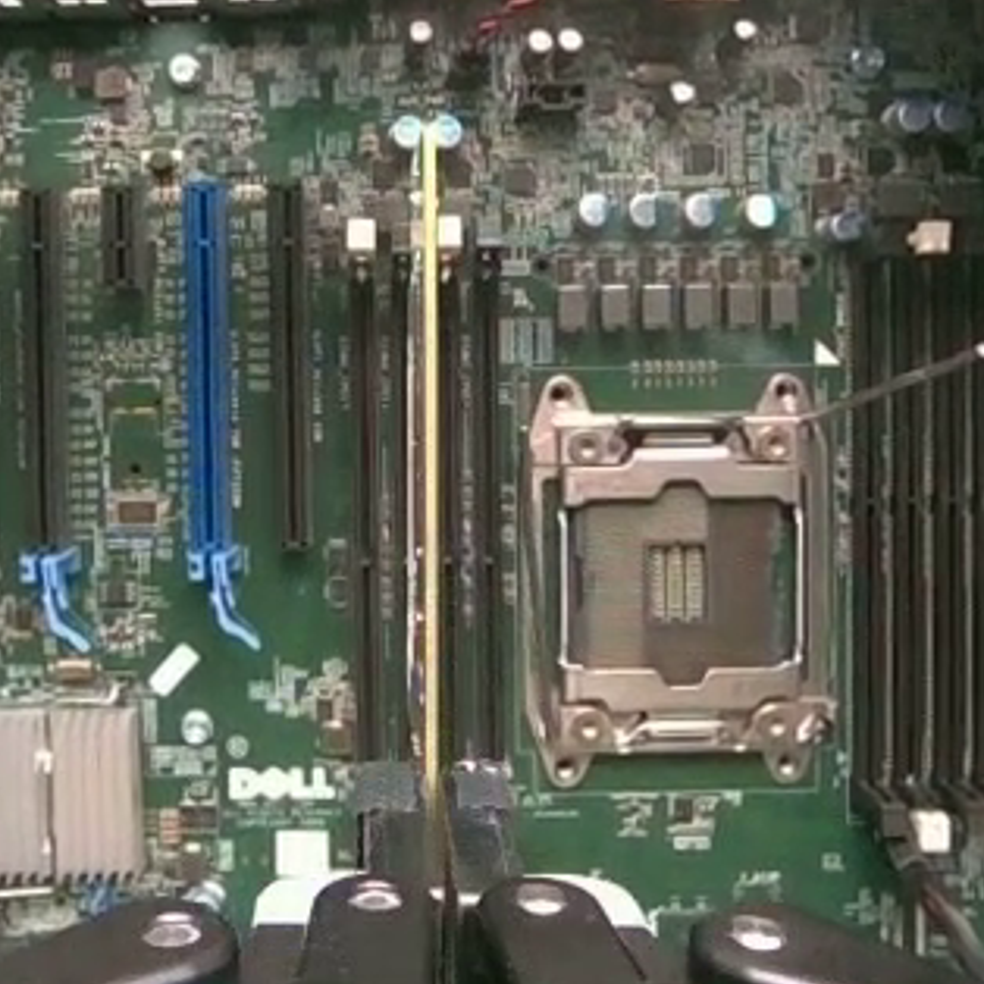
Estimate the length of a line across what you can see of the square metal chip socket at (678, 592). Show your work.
True span ~ 8.4 cm
Endpoints: (676, 416), (681, 755)
Span in the image = sqrt((681 - 676)**2 + (755 - 416)**2) = 339 px
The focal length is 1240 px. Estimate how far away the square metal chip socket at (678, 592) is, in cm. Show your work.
Distance = focal length * true span / span in the image = 1240 * 8.4 / 339 = 30.7 cm
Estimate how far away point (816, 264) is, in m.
0.31
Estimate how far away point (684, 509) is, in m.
0.30
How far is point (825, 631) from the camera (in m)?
0.31
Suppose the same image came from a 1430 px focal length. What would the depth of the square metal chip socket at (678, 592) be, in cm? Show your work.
Distance = focal length * true span / span in the image = 1430 * 8.4 / 339 = 35.4 cm
